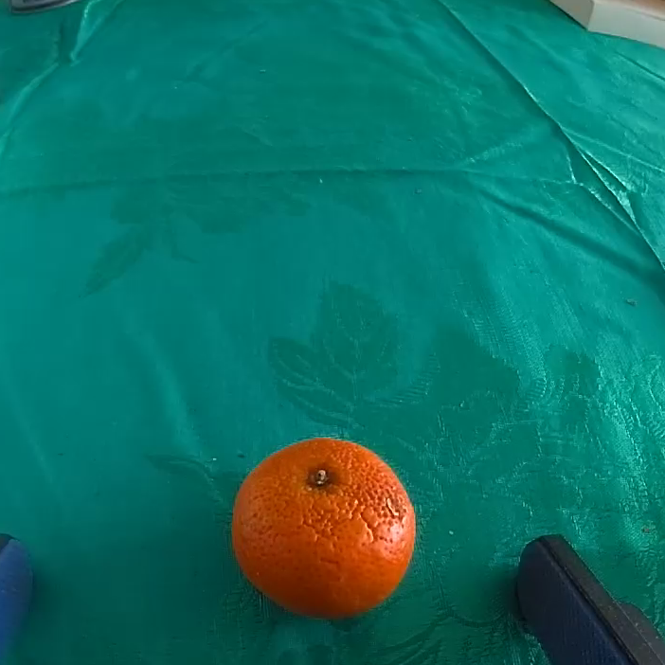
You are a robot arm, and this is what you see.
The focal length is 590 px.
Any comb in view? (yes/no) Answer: No.
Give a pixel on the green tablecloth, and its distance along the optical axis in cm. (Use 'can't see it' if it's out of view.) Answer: column 278, row 223, 17.7 cm
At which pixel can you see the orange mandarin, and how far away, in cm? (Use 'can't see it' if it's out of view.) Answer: column 324, row 528, 9.3 cm
